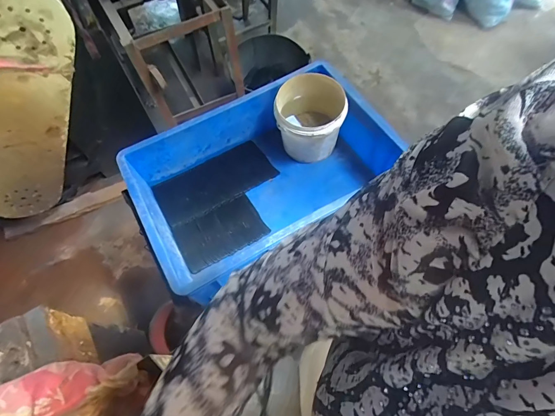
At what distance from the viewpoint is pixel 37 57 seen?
0.85 meters

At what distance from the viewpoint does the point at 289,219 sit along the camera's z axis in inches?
30.97

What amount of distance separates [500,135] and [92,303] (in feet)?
5.01

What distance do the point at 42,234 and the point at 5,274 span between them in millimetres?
223

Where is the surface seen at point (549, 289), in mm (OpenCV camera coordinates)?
(109, 32, 130)

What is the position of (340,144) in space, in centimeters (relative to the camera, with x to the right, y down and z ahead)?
(16.1, -16.2, 82.6)

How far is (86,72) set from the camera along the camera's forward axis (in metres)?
1.05

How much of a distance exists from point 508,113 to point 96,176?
5.827ft

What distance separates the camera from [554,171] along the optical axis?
0.12m

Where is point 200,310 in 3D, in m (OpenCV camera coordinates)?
(-0.155, 0.206, 0.653)

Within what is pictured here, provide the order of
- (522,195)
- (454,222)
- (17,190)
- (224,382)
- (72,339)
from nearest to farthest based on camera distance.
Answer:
(522,195) → (454,222) → (224,382) → (72,339) → (17,190)

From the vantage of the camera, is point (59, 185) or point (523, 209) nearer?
point (523, 209)

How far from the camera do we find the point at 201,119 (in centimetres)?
72.6

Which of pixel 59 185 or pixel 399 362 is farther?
pixel 59 185

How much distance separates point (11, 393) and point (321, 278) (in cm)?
41.3

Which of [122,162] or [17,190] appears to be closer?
[122,162]

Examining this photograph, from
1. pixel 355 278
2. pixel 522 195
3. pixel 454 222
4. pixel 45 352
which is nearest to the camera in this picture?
pixel 522 195

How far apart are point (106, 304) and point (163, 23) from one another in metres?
1.69

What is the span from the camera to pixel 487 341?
0.492ft

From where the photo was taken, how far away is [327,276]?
0.20 m

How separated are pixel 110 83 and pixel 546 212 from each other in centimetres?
130.5

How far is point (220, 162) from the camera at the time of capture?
2.793 feet

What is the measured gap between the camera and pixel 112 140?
48.55 inches
